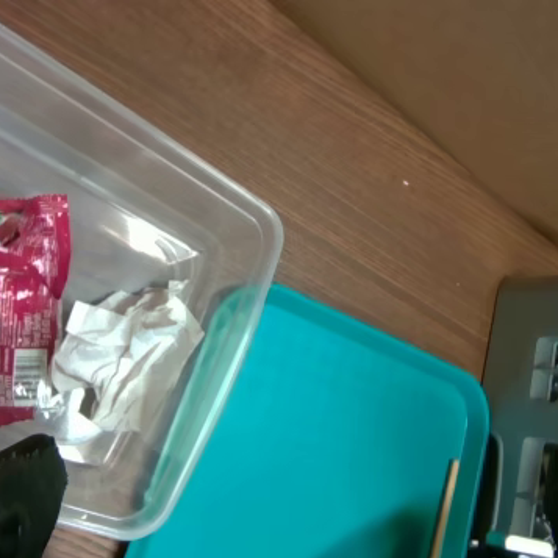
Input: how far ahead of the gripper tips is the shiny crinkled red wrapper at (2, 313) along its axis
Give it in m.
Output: 0.176 meters from the fingertips.
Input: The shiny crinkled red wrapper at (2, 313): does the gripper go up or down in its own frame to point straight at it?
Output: It's down in the gripper's frame.
